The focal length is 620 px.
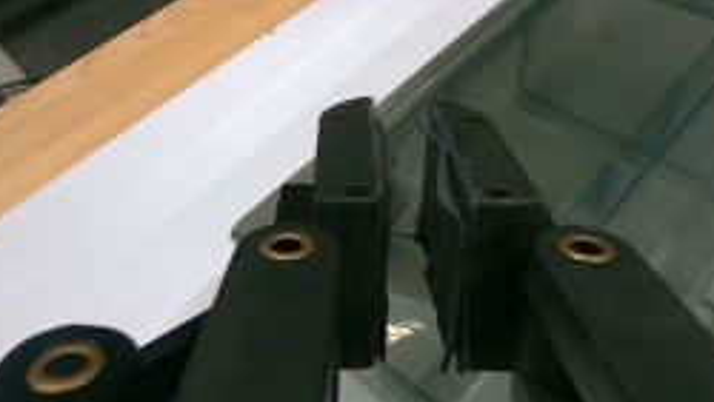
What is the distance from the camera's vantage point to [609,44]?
0.241 m

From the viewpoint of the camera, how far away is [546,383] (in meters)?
0.082

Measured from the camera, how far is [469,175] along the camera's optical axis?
3.51 inches

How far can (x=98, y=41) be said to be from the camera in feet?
4.892

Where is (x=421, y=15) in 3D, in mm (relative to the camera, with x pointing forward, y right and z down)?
(322, 34, -98)

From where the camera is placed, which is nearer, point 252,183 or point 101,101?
point 252,183

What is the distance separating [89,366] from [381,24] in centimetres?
28.3

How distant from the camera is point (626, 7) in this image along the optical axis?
0.247 meters

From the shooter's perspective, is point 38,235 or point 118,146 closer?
point 38,235

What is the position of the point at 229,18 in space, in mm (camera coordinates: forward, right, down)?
(373, -77, -111)

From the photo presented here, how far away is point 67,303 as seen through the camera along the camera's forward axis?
238 millimetres

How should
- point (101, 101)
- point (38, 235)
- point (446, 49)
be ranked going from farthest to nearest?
point (101, 101) → point (38, 235) → point (446, 49)

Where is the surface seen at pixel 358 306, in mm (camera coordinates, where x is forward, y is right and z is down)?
(87, 0, 15)

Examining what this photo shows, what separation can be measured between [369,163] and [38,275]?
0.206 m

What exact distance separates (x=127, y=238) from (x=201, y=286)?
0.143ft

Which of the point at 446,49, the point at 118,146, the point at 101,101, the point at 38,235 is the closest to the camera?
the point at 446,49

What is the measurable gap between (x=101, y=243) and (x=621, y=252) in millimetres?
225

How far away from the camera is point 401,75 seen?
0.967 feet

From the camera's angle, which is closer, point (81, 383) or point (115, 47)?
point (81, 383)

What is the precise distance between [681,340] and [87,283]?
0.228m

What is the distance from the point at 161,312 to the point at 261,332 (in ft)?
0.593

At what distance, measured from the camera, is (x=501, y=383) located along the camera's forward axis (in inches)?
7.74

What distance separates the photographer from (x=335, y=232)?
8.4 centimetres
